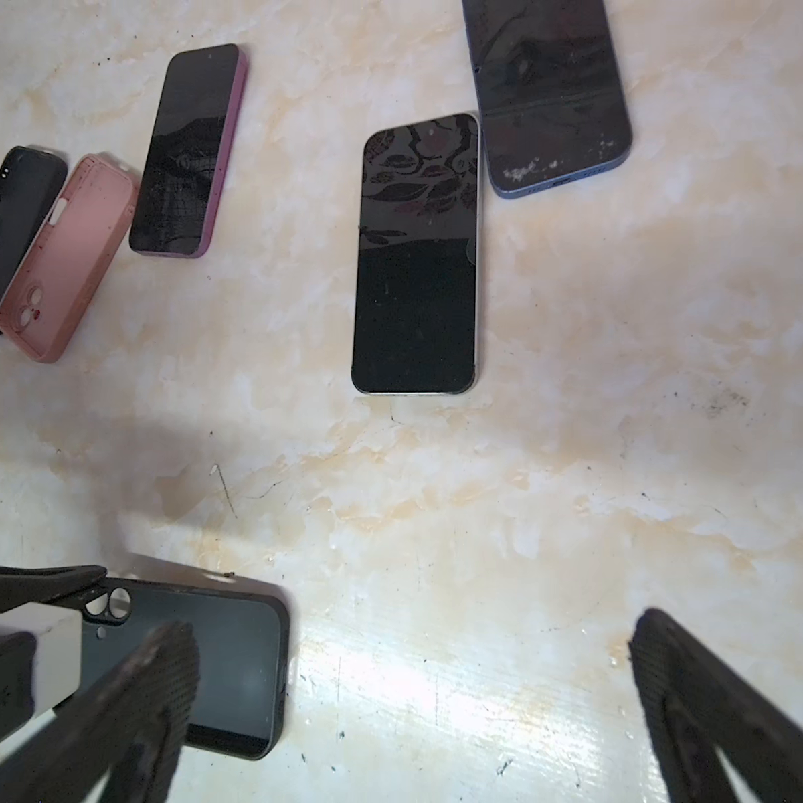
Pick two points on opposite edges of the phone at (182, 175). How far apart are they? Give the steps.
Actual span ≈ 14.8 cm
Opposite edges: (166, 255), (210, 47)
Span in the image = √((210 − 166)² + (255 − 47)²) = 213 px
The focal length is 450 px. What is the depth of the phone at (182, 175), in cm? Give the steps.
Distance from the camera = focal length × actual span / span in the image = 450 × 14.8 / 213 = 31.3 cm
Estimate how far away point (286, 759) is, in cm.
23.6
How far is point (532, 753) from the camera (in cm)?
19.9
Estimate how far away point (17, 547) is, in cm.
32.8
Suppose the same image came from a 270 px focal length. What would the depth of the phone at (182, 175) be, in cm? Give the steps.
Distance from the camera = focal length × actual span / span in the image = 270 × 14.8 / 213 = 18.8 cm
